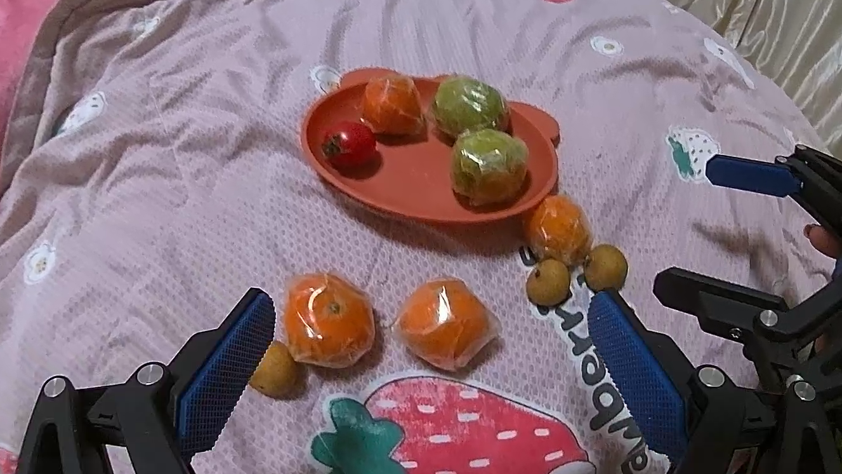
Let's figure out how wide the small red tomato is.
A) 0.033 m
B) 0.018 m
A
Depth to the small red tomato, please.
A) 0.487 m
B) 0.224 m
B
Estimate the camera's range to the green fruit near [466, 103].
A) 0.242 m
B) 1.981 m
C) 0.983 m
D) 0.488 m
A
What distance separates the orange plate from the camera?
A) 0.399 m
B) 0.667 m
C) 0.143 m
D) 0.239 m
D
